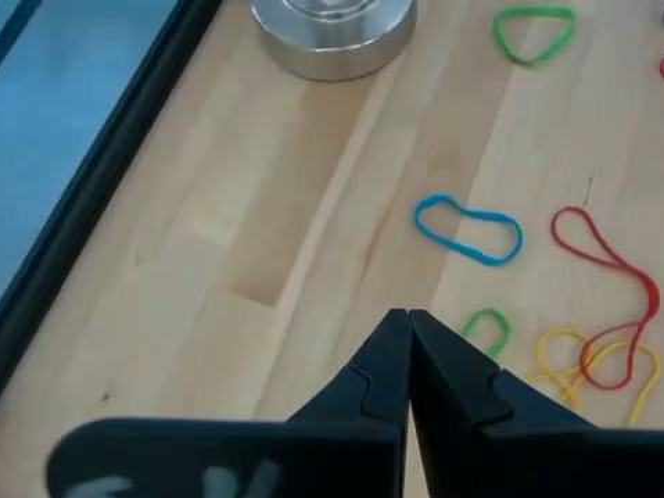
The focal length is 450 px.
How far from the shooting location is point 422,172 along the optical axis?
1.021 ft

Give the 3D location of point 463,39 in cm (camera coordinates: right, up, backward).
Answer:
(10.1, 16.0, -34.0)

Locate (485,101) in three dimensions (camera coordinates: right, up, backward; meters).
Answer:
(0.112, 0.107, -0.322)

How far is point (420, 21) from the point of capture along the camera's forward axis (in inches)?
13.72

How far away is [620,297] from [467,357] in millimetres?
251

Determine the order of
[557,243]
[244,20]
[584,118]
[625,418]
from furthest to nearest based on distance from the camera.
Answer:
[244,20] > [584,118] > [557,243] > [625,418]

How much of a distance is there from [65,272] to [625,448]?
34.7 cm

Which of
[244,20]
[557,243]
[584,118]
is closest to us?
[557,243]

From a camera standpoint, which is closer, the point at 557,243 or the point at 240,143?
the point at 557,243

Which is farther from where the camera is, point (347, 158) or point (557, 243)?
point (347, 158)

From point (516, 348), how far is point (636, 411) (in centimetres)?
7.6

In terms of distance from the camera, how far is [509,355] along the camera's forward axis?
0.270 metres

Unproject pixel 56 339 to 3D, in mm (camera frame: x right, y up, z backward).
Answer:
(-182, -59, -302)

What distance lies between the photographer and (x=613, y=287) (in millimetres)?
275

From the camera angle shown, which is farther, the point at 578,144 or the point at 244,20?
the point at 244,20

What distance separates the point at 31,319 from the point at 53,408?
0.060 metres

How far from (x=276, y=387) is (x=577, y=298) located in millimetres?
197

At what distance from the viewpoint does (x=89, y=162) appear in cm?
31.9

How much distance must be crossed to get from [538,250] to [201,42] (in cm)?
30.0

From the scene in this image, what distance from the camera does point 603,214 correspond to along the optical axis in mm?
289

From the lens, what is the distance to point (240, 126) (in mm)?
336

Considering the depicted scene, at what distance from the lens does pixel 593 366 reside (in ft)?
0.862

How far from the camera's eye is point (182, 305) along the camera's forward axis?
300 mm
